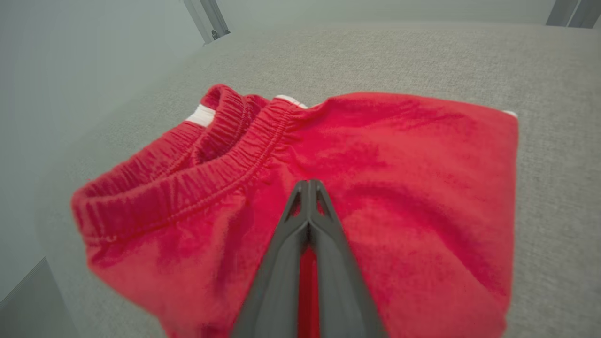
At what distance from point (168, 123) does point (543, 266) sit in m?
0.329

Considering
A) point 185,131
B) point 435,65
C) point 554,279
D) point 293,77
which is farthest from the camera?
point 293,77

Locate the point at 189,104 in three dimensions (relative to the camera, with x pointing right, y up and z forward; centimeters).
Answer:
(-13.6, 7.8, 28.4)

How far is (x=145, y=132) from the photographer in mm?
275

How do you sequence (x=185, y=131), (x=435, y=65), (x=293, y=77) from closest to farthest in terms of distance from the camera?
(x=185, y=131) < (x=435, y=65) < (x=293, y=77)

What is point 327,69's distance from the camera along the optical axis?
249 mm

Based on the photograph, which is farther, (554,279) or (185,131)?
(185,131)

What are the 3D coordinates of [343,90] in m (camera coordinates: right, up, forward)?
(0.040, 0.072, 0.217)

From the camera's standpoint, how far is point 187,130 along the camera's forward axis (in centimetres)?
14.6

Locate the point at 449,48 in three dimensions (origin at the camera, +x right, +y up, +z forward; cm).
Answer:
(14.6, 11.7, 22.3)

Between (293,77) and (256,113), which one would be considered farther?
(293,77)

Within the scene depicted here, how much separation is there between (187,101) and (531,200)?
334 millimetres

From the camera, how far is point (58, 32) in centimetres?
50.9

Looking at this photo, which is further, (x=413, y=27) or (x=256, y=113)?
(x=413, y=27)

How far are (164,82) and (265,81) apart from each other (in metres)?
0.212

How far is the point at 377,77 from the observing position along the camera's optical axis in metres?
0.216

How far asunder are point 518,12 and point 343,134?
56.2cm

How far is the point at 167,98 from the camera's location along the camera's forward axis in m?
0.320

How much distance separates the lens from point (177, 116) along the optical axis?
275 millimetres

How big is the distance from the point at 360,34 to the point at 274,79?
0.431ft

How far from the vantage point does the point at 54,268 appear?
21.0 centimetres

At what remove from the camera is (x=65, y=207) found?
0.250m

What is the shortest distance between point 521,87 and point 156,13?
2.891 feet
